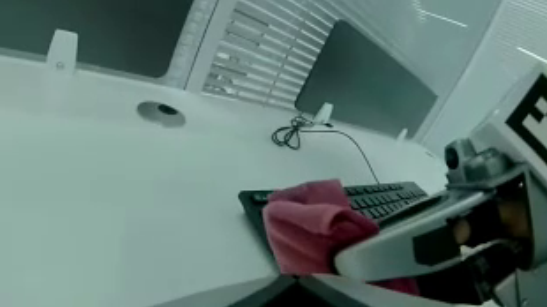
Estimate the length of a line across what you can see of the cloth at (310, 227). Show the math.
Real size ~ 5.8 cm
Endpoints: (279, 191), (334, 255)
Size in pixels = sqrt((334 - 279)**2 + (255 - 191)**2) = 84 px
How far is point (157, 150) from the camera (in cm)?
27.2
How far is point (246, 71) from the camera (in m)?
0.542
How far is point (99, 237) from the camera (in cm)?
15.5
